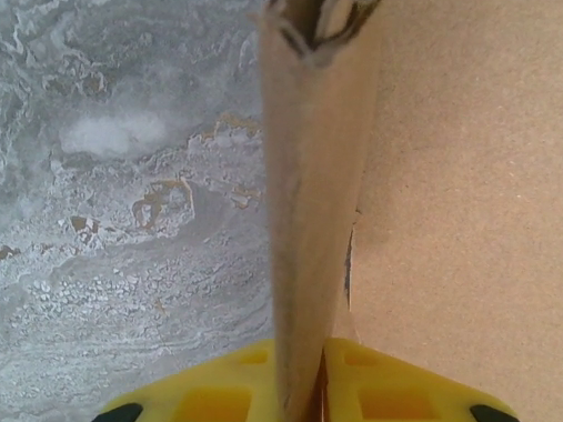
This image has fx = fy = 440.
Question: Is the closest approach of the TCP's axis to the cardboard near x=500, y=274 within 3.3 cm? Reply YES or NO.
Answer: NO.

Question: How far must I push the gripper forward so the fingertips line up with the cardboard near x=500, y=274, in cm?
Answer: ~3.5 cm.

